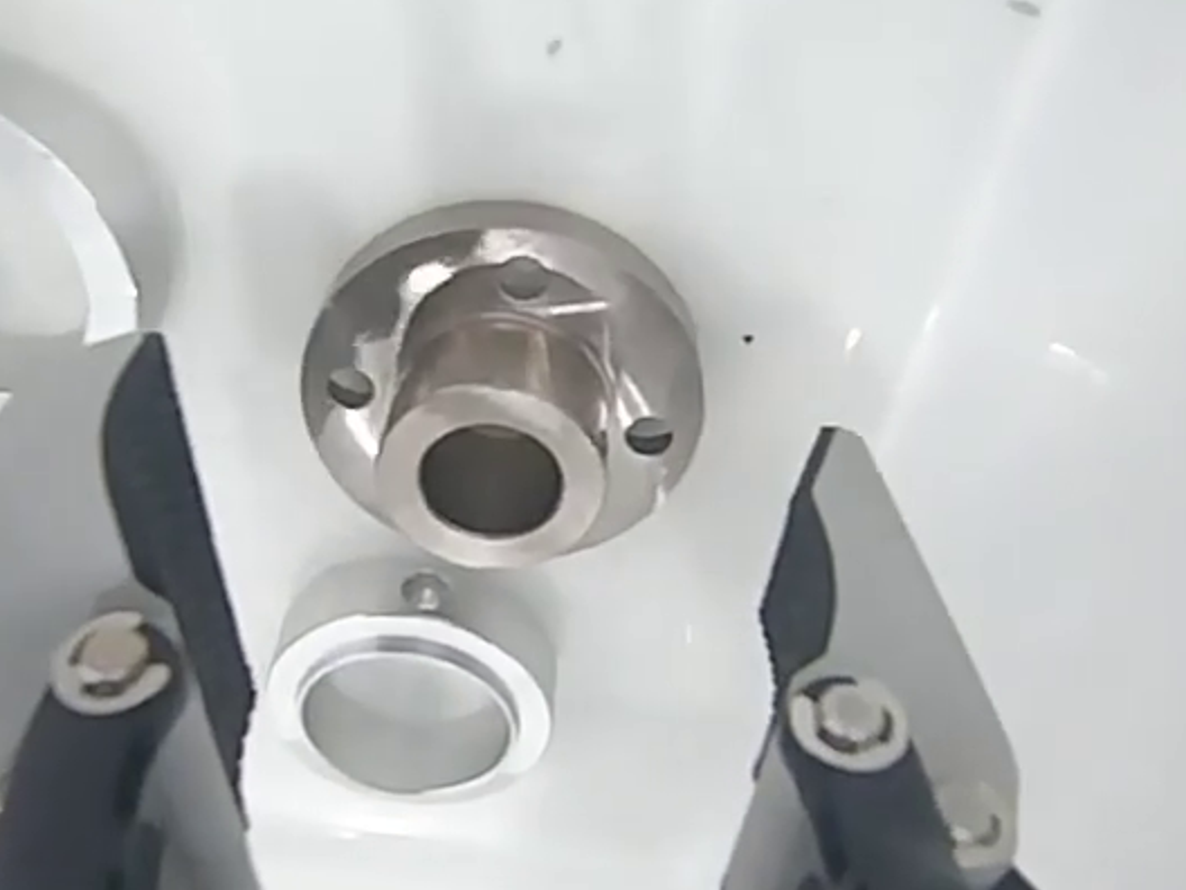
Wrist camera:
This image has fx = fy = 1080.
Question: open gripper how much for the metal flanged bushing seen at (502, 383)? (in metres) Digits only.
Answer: 0.052

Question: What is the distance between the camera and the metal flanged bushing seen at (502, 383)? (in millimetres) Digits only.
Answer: 129

